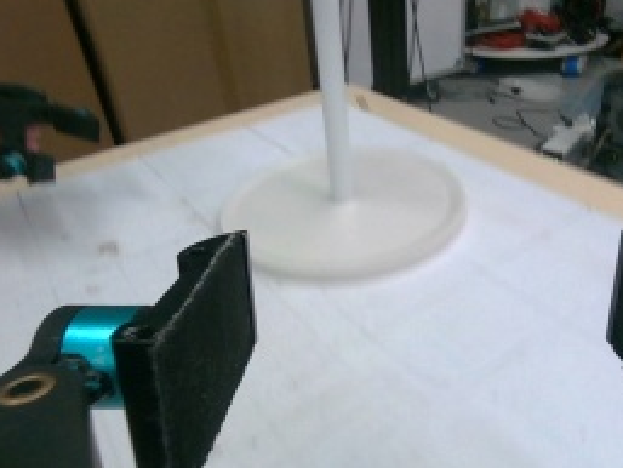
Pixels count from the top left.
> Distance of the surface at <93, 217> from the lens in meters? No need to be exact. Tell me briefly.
Around 0.5 m.
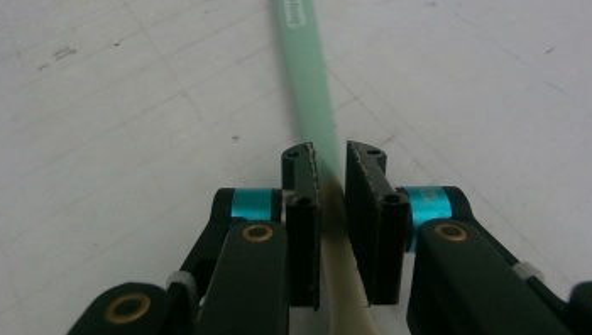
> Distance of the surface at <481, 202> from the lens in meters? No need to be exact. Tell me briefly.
Around 0.1 m.
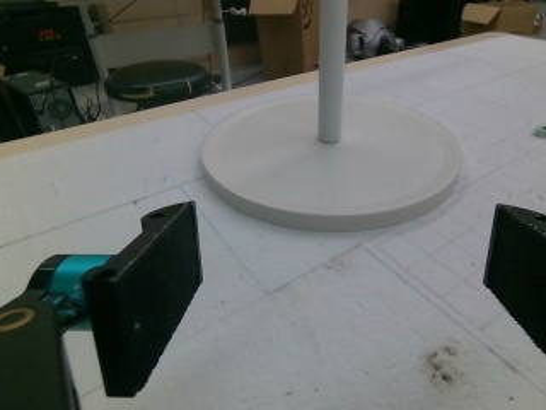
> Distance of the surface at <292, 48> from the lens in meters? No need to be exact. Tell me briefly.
Around 2.1 m.
